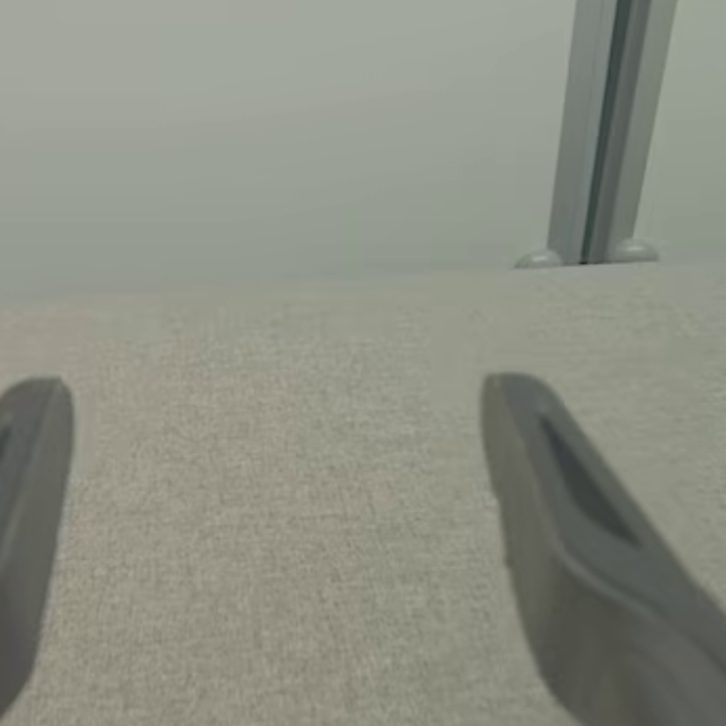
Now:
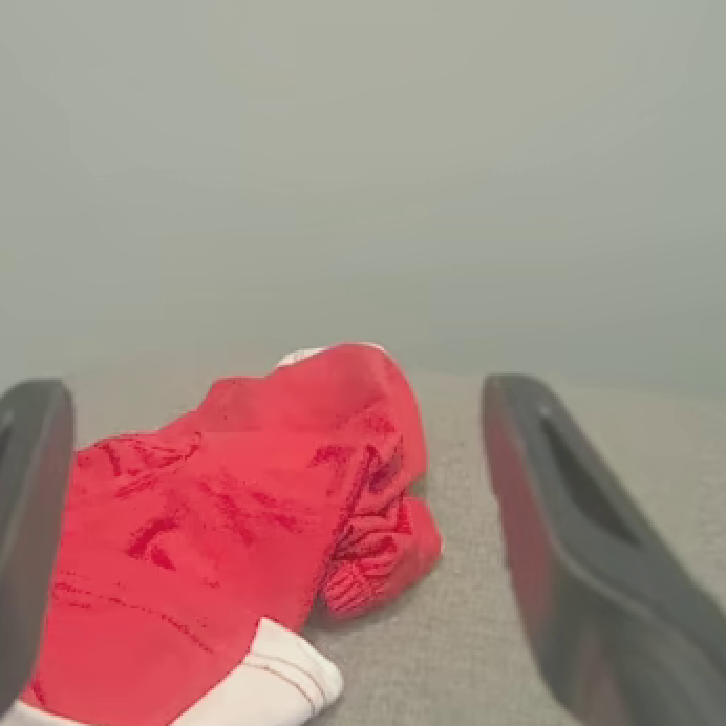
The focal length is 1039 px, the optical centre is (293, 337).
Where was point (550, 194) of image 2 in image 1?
out of view
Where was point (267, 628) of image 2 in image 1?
out of view
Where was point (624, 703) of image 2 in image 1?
on the gripper
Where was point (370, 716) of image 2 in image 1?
out of view
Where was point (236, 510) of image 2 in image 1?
out of view
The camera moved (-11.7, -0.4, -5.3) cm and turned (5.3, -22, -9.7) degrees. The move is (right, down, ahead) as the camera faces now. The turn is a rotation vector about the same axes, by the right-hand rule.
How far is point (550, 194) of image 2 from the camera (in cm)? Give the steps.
Same point in image 1: out of view, so can't triangulate
Depth: about 74.8 cm
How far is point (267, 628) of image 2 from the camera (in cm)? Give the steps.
Same point in image 1: out of view, so can't triangulate
Depth: about 31.0 cm
